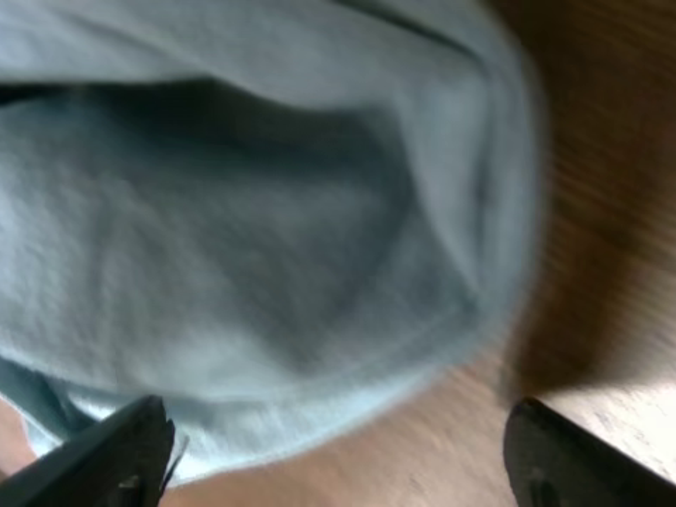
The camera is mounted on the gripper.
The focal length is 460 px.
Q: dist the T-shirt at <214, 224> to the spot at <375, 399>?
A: 2.1 inches
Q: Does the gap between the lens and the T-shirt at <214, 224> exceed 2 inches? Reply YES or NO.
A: YES
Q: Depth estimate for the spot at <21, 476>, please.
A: 2.4 inches
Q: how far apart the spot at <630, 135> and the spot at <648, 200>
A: 0.5 inches
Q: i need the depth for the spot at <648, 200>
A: 3.0 inches
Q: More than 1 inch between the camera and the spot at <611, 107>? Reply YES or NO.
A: YES
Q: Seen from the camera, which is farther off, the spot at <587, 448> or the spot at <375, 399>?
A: the spot at <375, 399>
